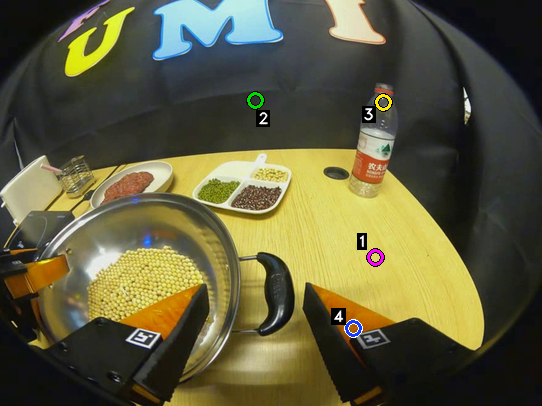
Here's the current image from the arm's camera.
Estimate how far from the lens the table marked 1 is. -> About 234 millimetres
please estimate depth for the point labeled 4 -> About 80 millimetres
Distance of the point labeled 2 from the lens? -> About 472 millimetres
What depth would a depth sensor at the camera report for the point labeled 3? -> About 247 millimetres
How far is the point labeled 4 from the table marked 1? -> About 180 millimetres
